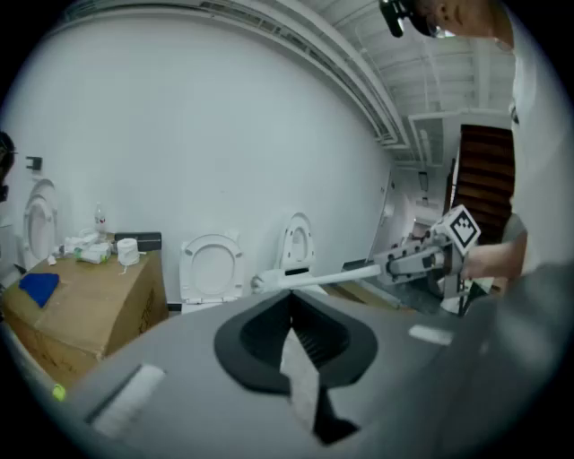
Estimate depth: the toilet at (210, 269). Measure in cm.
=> 69
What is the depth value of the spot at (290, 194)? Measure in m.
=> 1.23
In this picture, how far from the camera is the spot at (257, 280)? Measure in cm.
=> 28
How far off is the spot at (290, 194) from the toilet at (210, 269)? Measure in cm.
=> 89
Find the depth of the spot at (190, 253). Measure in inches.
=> 24
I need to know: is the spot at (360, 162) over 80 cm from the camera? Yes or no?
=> yes
